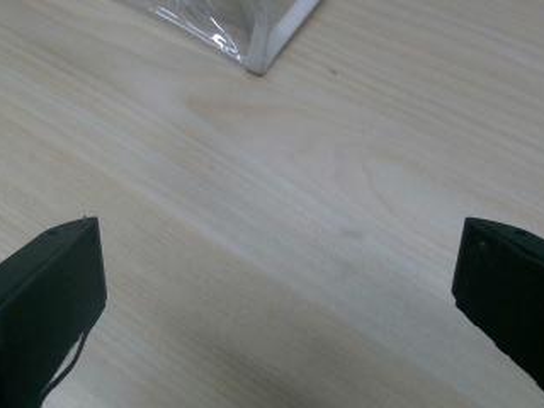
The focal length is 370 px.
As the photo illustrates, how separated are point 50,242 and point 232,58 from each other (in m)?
0.150

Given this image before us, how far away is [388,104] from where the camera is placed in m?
0.187

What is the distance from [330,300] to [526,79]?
0.162 meters

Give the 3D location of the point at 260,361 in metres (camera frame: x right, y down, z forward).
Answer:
(-0.004, 0.056, 0.131)

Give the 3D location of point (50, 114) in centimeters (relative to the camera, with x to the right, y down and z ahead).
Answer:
(-10.6, -4.3, 16.8)

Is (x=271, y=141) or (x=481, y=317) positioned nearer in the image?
(x=481, y=317)

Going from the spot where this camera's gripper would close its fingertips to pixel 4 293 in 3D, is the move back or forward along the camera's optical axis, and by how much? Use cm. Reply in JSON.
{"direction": "back", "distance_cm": 5.8}

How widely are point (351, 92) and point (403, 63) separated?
0.122 feet

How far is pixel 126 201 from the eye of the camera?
0.500 ft

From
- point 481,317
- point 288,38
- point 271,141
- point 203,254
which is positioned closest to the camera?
point 481,317

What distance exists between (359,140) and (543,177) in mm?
84

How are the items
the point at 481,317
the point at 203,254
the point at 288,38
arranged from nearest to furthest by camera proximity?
the point at 481,317
the point at 203,254
the point at 288,38

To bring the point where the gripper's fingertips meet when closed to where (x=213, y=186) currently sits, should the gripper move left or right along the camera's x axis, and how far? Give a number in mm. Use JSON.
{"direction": "left", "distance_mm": 26}

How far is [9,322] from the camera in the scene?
0.054 m

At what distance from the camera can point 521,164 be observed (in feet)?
0.584

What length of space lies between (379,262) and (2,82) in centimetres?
19.9

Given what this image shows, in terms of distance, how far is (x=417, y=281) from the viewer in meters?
0.149

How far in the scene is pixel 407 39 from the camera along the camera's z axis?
8.24 inches

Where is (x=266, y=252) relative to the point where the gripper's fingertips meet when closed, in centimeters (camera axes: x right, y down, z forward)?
(-0.3, 1.1, 3.6)

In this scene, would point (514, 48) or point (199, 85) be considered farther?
point (514, 48)

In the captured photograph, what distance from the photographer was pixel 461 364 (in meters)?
0.137

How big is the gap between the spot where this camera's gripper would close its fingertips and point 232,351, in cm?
5.0

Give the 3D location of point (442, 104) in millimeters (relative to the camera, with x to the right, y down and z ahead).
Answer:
(85, -50, 190)

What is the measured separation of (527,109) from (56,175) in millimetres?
228

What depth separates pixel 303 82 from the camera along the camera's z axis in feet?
0.621

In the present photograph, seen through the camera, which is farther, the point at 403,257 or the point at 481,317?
the point at 403,257

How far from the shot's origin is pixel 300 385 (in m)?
0.129
